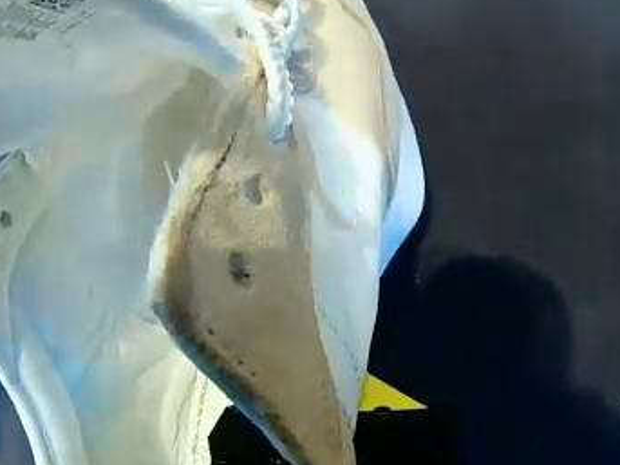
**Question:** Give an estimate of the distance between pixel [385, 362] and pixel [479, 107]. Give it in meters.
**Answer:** Approximately 0.126 m.

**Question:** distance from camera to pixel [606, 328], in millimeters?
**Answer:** I'd say 124 mm.

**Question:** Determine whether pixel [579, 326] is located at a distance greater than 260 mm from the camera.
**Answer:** No

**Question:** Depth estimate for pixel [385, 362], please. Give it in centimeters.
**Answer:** Approximately 15.2 cm.

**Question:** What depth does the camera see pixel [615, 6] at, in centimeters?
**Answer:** That's 14.9 cm.

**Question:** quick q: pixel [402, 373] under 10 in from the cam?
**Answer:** Yes

